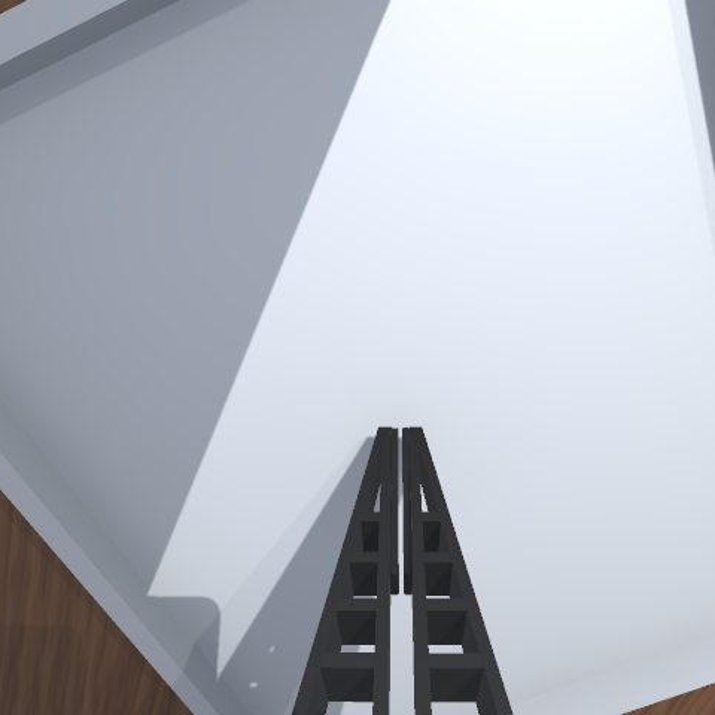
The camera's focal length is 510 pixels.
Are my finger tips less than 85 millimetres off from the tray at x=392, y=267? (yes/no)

yes

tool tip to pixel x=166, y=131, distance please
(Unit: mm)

approx 90 millimetres

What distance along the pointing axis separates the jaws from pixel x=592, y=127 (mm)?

About 30 millimetres, forward only.

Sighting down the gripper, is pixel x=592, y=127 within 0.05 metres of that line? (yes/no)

no

